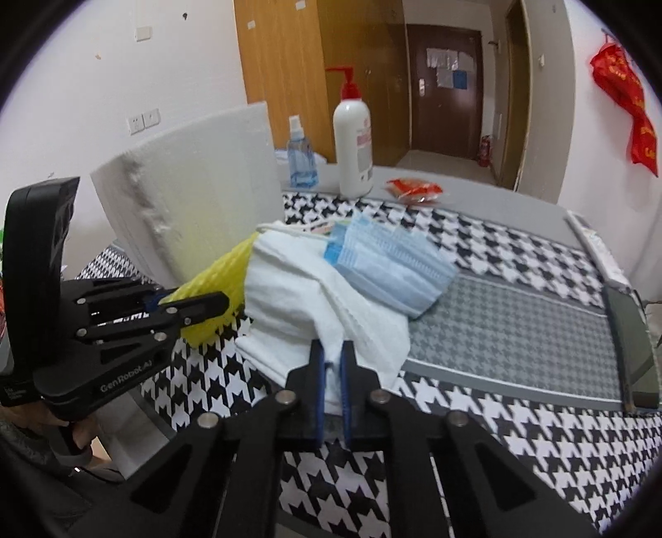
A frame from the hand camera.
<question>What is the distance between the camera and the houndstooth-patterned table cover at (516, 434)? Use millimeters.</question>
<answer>106</answer>
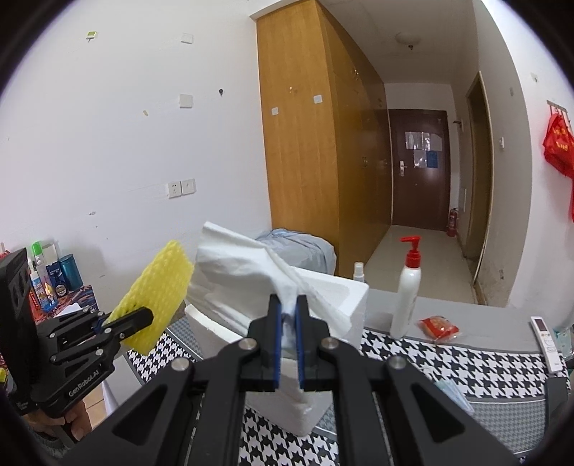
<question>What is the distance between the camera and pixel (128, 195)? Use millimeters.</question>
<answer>849</answer>
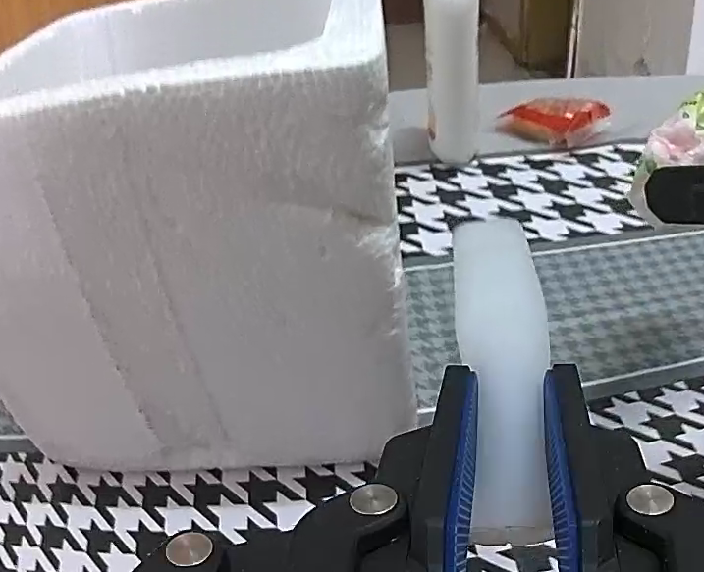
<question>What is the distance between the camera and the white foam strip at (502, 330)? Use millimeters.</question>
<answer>135</answer>
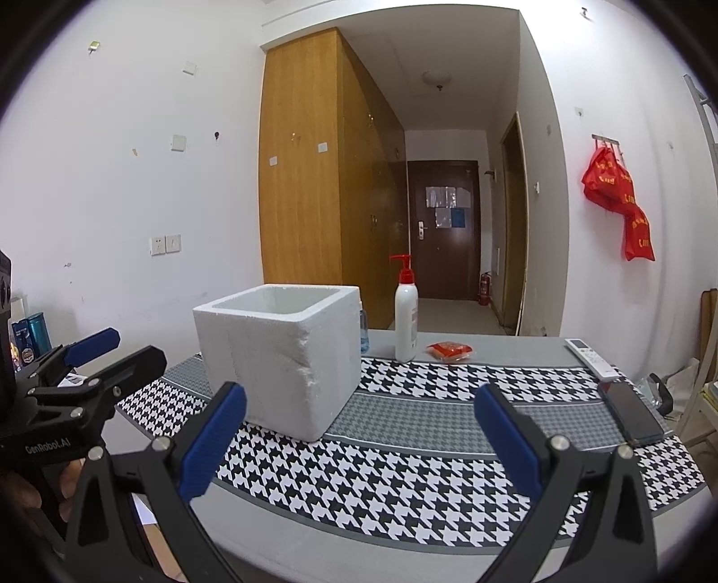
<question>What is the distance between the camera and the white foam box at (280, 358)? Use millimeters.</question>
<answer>274</answer>
